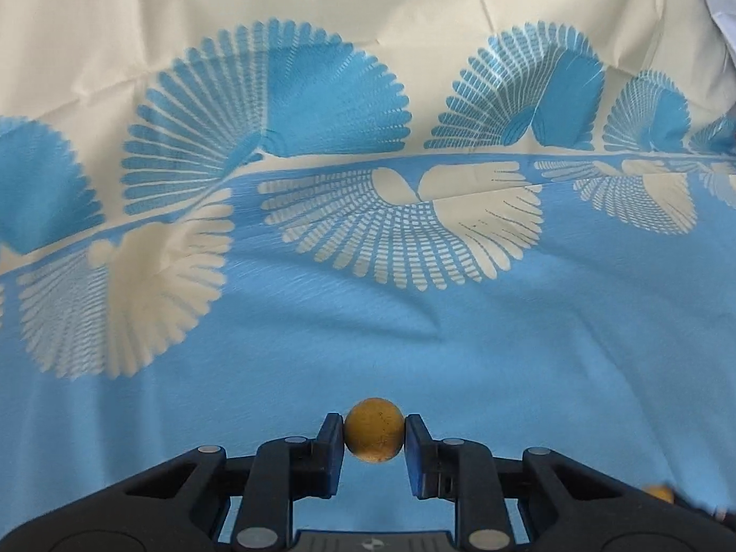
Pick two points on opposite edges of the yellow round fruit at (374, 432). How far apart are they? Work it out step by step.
True size ~ 2.4 cm
Edges: (374, 398), (374, 462)
Size in the image = 462 - 398 = 64 px
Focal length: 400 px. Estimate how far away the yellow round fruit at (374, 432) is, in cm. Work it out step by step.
Distance = focal length * true size / size in the image = 400 * 2.4 / 64 = 15.0 cm
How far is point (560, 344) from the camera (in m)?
0.26
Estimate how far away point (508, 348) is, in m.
0.26
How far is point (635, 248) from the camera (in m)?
0.33
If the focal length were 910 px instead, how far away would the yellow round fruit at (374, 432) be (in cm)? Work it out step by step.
Distance = focal length * true size / size in the image = 910 * 2.4 / 64 = 34.1 cm
